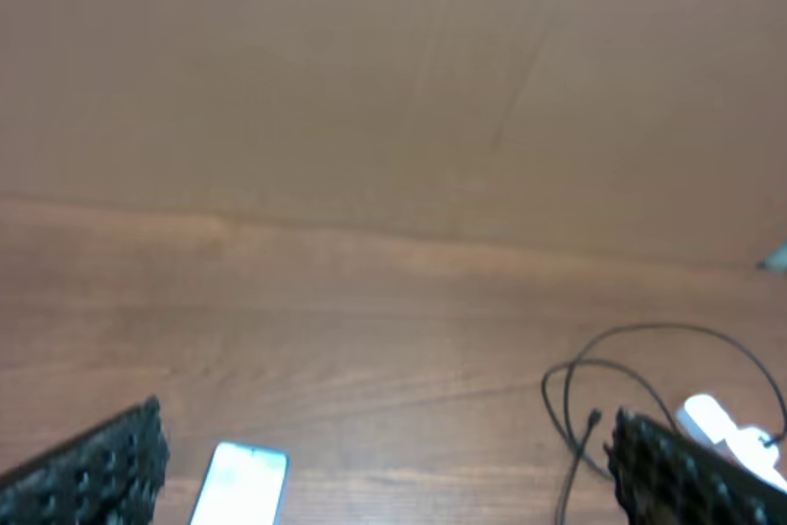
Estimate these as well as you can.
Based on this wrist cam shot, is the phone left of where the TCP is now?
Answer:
yes
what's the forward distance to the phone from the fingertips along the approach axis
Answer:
approximately 255 mm
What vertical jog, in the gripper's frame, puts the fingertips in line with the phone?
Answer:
316 mm down
